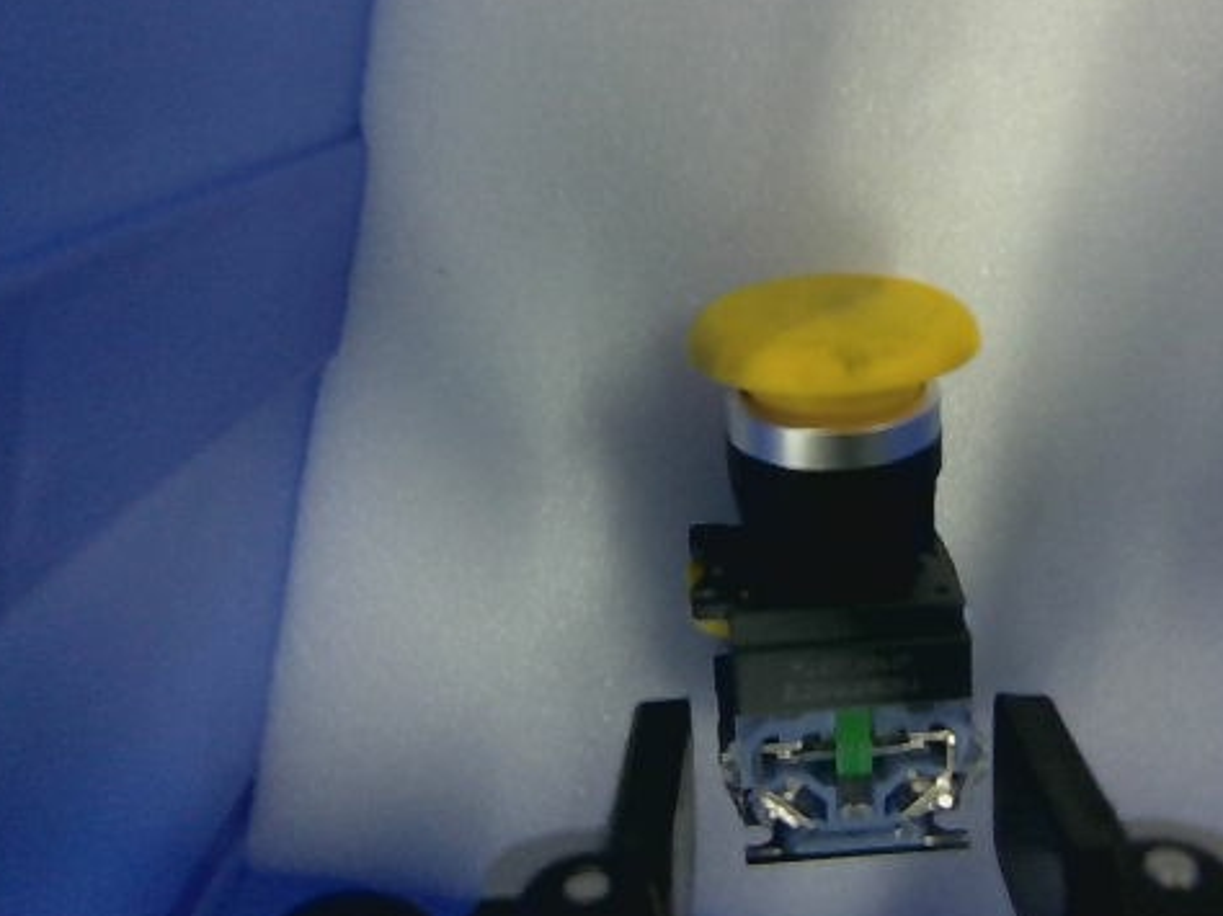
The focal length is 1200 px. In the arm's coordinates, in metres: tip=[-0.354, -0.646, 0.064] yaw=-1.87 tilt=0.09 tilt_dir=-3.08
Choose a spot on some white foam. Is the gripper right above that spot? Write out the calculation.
White foam: pixel (1152, 37)
Where the gripper would land: (839, 757)
Error right in the image ≈ 0.048 m
Error up in the image ≈ 0.094 m
Image right, in the arm's axes = (cos(yaw), sin(yaw)) = (cos(-1.87), sin(-1.87)) = (-0.295, -0.956)
Image up, in the arm's axes = (-sin(yaw), cos(yaw)) = (0.956, -0.295)
Move = error right × image right + error up × image up = 0.048 × (-0.295, -0.956) + 0.094 × (0.956, -0.295) = (0.076, -0.074) m
Goal = tip + move = (-0.354, -0.646) + (0.076, -0.074) = (-0.278, -0.720) m
Length of the move = √(0.076² + (-0.074)²) = 0.106 m
Lined up (within 0.02 m)? 0.106 ≥ 0.02, so no
